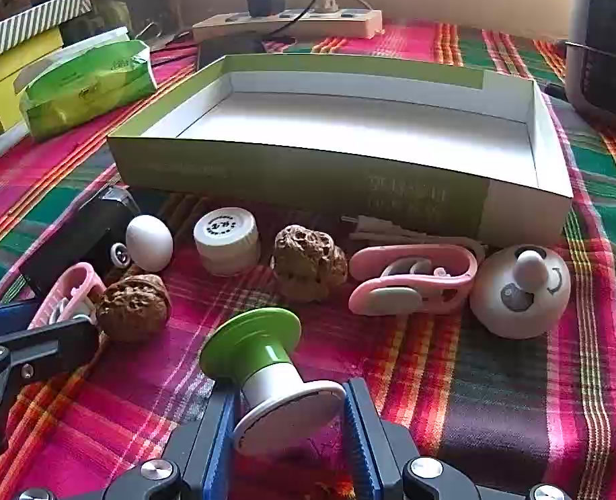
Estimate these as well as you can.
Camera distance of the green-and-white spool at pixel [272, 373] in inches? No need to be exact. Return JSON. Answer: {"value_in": 4}
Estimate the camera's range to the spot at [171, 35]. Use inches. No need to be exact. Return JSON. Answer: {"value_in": 24}
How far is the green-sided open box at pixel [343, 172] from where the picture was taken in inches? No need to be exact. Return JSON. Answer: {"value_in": 7}
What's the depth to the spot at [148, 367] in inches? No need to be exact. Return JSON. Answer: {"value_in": 6}
